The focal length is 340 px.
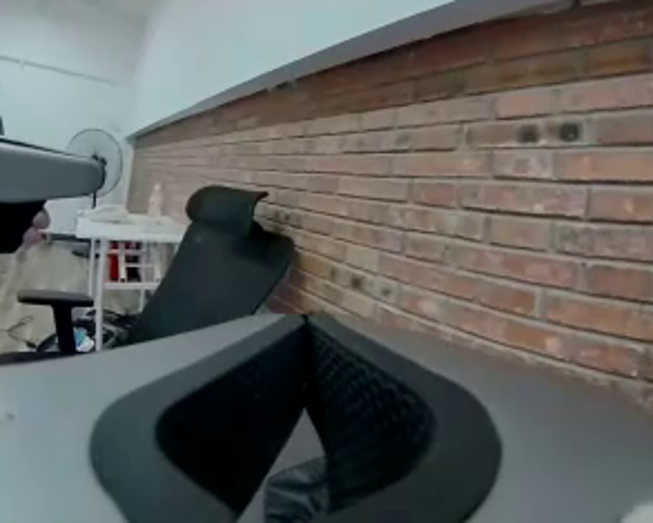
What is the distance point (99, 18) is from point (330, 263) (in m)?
4.165

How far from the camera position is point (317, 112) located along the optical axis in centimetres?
92.2

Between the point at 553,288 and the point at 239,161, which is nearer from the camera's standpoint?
the point at 553,288

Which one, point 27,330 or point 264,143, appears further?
point 27,330

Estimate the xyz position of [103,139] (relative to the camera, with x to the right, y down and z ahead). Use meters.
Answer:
(-2.426, -1.175, 3.021)

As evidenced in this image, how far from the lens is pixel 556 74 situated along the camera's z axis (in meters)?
0.444

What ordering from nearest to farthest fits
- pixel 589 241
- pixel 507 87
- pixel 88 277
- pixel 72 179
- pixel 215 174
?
pixel 72 179 → pixel 589 241 → pixel 507 87 → pixel 215 174 → pixel 88 277

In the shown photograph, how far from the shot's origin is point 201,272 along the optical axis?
108.2 cm

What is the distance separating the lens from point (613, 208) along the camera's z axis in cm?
42.8

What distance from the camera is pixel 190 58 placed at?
148.7 cm

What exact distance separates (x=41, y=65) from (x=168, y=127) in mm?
2229

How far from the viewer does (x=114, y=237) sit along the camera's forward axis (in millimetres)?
1319

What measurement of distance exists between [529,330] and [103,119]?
4212mm

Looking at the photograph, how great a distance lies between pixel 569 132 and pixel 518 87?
12.4 centimetres

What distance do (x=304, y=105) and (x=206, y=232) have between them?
1.838 ft

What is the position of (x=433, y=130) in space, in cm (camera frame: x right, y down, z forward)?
(22.8, -26.2, 64.5)

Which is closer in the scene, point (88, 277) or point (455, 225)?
point (455, 225)

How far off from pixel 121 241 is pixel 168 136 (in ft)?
4.166

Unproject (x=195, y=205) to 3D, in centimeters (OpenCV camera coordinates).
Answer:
(-45.2, -17.4, 110.2)

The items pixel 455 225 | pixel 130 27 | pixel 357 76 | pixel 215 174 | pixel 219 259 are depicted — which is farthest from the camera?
pixel 130 27

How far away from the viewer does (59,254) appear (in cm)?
296.5

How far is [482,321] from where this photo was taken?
0.620 meters

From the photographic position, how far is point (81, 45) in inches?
106.40
